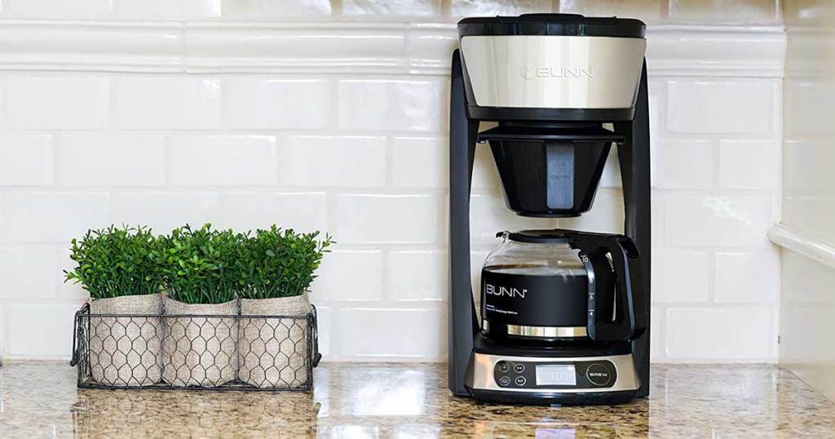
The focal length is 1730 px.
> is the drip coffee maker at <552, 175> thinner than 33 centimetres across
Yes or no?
yes
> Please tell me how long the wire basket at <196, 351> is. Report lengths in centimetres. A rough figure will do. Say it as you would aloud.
twenty-six centimetres
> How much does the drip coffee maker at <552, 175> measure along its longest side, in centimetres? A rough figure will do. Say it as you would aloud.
thirty-nine centimetres
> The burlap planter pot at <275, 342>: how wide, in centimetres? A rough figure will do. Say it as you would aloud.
seven centimetres
